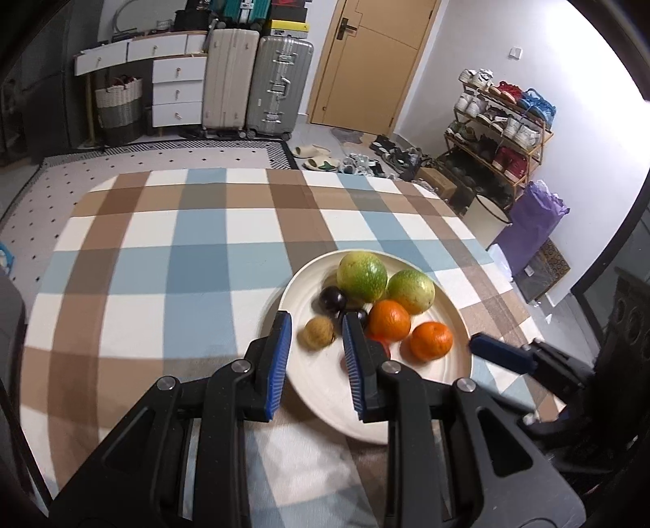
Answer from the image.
The surface at (529, 270) is at a depth of 119 centimeters.
The surface at (386, 286) lies at roughly 27 centimeters from the camera.
From the viewpoint of this photo, the surface at (140, 182) is 33 centimeters away.
The z-distance from the camera to the surface at (493, 139) is 132 centimeters.
The z-distance from the camera to the surface at (378, 458) is 16 centimeters.
Relative to the camera, the surface at (295, 309) sits at a depth of 23 centimeters.
The surface at (505, 273) lies at roughly 121 centimeters from the camera.
